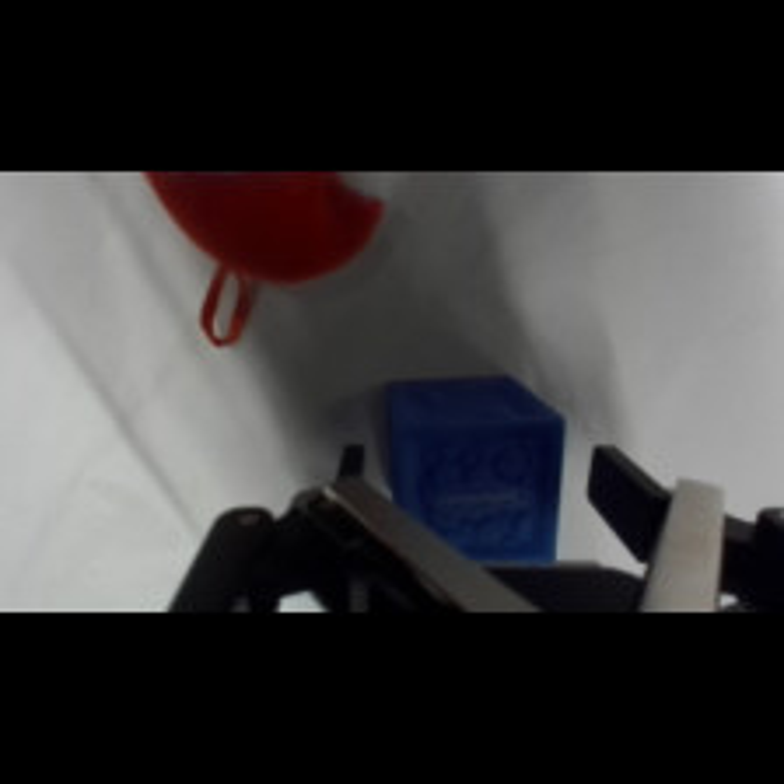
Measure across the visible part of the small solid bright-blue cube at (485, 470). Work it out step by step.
True size ≈ 5.5 cm
Opposite edges: (393, 470), (561, 470)
Size in the image = 561 − 393 = 168 px
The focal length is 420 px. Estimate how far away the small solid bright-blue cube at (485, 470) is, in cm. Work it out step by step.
Depth = focal length × true size ÷ size in the image = 420 × 5.5 ÷ 168 = 13.8 cm
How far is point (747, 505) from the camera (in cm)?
20.0
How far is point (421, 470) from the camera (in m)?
0.137
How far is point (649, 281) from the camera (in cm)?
16.7
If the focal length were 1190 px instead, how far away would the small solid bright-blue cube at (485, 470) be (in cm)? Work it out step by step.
Depth = focal length × true size ÷ size in the image = 1190 × 5.5 ÷ 168 = 39.0 cm
